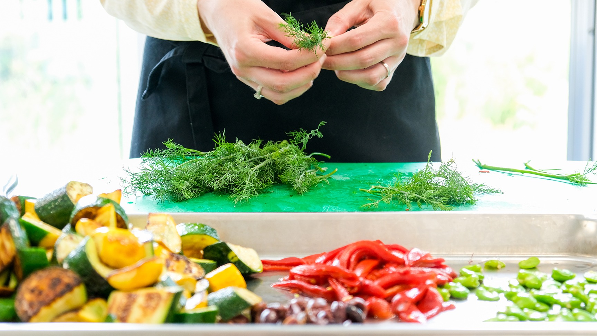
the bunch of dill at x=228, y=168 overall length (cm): 23
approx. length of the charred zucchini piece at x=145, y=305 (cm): 5
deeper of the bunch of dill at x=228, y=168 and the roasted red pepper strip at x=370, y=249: bunch of dill
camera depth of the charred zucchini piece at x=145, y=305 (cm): 44
